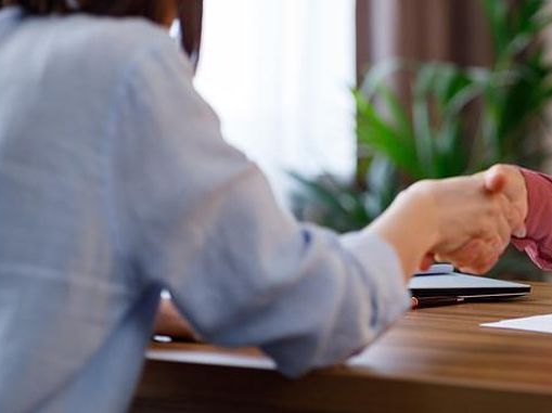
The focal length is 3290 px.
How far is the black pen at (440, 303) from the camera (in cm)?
387.5
